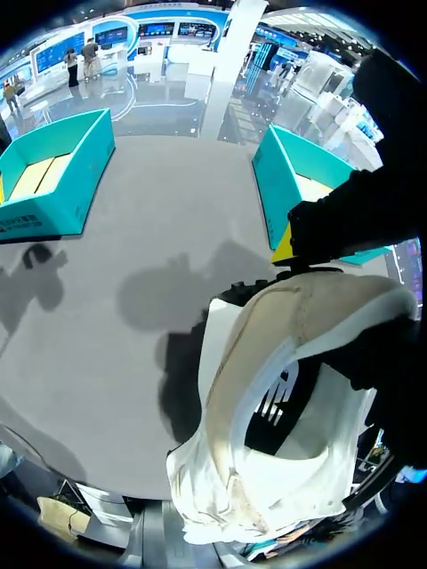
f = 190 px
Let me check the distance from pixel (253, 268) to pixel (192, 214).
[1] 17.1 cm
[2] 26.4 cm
1
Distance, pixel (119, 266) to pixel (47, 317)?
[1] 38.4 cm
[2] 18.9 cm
2
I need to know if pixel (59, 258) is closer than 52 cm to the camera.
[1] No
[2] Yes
2
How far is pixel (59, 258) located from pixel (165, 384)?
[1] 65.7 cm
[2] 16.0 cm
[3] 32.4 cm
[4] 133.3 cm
3
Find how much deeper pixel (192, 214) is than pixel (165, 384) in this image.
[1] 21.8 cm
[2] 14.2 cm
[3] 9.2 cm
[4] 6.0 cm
3
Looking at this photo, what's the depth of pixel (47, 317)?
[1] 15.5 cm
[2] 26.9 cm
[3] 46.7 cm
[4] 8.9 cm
2
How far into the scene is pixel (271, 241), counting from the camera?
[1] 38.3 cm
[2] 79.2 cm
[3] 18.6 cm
1
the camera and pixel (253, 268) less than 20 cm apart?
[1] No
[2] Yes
1
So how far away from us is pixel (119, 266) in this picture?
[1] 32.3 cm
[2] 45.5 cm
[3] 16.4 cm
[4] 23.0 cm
1
